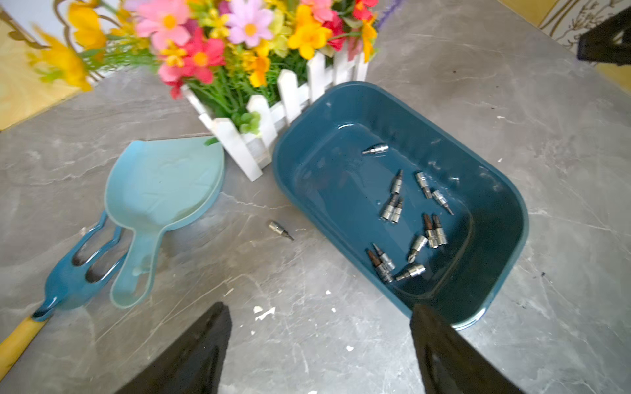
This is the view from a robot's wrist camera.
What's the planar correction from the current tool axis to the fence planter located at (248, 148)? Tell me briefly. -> Approximately 0.077 m to the left and 0.017 m up.
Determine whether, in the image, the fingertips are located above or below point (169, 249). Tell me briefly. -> In the image, the fingertips are below point (169, 249).
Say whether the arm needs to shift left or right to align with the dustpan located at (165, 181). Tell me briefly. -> Left, judging by the image.
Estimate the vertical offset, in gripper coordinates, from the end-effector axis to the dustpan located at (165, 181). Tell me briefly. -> The gripper should go 0.036 m down.
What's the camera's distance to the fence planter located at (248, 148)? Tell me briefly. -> The fence planter located at (248, 148) sits about 0.247 m away.
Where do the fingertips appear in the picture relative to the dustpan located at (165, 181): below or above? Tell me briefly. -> The fingertips appear below the dustpan located at (165, 181) in the picture.
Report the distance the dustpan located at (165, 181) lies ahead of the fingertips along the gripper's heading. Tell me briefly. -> 0.211 m along the approach axis.
